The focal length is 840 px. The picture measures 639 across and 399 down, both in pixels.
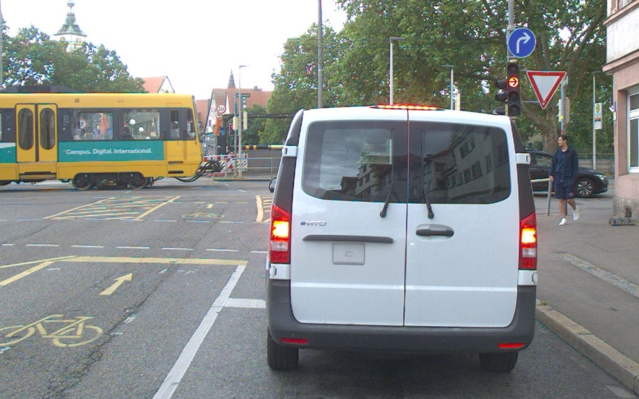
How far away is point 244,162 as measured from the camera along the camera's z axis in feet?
157

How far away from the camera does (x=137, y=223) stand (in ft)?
57.1

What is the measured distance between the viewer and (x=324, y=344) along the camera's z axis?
536 cm

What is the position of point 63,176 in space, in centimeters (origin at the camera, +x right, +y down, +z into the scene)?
(-944, -80, 3157)

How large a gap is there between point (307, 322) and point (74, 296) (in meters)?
4.53

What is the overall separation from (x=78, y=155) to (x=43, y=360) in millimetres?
25718

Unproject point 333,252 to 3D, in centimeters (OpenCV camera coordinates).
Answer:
(9, 33, 548)

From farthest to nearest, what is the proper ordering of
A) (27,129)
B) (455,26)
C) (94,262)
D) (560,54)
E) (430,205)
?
(560,54) > (455,26) > (27,129) > (94,262) > (430,205)

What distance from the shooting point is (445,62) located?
41.5 m

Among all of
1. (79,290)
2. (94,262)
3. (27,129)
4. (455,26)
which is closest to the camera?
(79,290)

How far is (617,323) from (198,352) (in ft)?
12.2

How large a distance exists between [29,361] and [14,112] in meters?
28.5

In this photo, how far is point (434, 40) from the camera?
4154 cm

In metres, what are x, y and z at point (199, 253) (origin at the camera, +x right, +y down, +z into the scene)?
(-1.82, 0.78, 12.92)

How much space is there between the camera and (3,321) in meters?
7.96

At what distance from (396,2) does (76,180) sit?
2019 centimetres

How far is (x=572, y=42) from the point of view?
48384 millimetres

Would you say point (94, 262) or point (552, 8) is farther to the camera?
point (552, 8)

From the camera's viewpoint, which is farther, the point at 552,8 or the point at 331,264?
the point at 552,8

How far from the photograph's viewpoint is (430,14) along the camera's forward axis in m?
45.7

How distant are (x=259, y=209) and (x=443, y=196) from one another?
648 inches

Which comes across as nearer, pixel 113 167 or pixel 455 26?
pixel 113 167

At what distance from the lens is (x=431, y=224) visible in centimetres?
542
